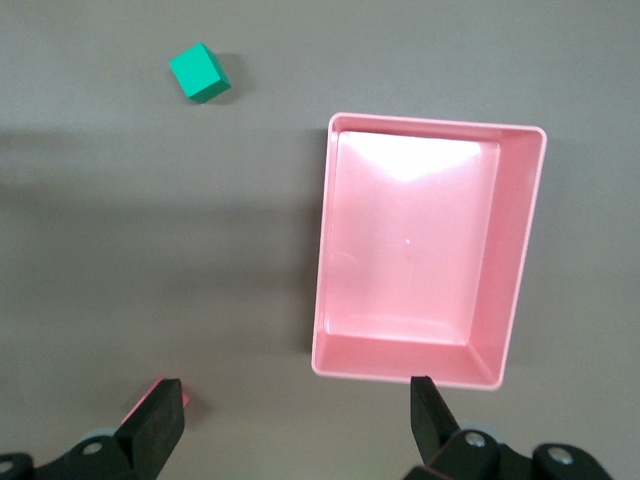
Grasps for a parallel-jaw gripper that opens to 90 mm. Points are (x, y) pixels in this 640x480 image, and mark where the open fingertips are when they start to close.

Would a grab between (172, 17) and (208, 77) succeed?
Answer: No

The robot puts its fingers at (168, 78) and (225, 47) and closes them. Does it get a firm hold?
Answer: Yes

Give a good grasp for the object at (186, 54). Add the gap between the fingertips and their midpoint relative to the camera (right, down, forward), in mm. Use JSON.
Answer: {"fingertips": [[184, 46], [220, 105]], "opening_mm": 84, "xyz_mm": [-155, -215, 500]}

